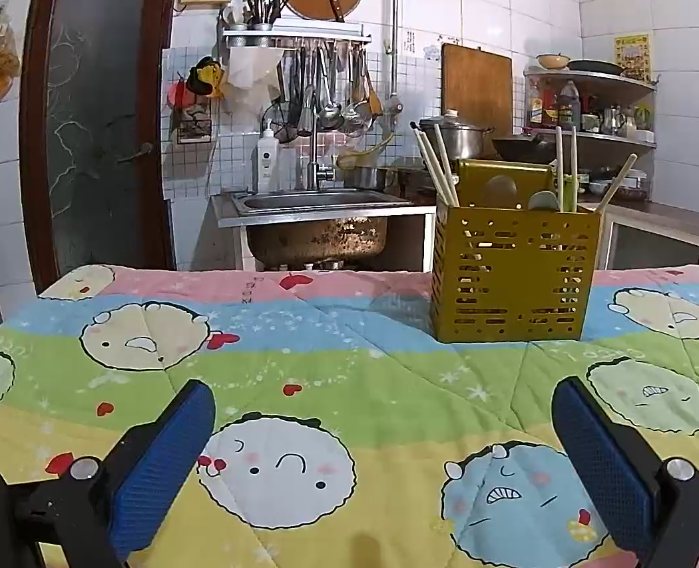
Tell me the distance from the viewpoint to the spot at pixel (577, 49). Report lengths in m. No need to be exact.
1.9
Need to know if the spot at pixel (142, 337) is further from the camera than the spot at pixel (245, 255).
No
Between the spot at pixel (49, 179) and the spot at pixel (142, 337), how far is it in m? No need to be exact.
1.4
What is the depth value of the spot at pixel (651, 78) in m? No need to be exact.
1.5
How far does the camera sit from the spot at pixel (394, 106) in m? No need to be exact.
1.6
